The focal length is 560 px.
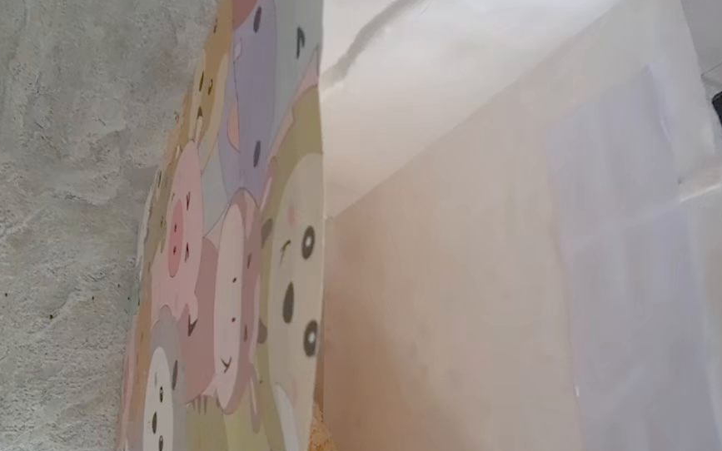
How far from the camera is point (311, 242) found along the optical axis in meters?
0.089

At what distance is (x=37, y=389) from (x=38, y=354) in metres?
0.018

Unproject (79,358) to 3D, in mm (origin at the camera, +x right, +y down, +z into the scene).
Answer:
(-164, 72, 299)

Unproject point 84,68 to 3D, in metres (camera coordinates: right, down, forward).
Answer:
(-0.181, -0.094, 0.349)

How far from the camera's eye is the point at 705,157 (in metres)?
0.178

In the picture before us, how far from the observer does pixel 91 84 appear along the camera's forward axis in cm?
34.9

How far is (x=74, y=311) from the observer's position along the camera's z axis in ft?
0.999

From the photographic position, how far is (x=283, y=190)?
0.099 m

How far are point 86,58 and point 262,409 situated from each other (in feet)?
1.081

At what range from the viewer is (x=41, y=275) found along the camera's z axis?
30.0cm

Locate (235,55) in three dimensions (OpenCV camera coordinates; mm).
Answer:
(-31, -38, 136)

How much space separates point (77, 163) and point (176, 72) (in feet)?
0.311

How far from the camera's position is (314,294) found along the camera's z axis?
0.283 ft

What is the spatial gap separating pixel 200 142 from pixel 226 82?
1.24 inches

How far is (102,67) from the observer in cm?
35.6

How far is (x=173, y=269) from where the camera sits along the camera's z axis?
191mm

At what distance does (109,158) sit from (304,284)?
29.9cm
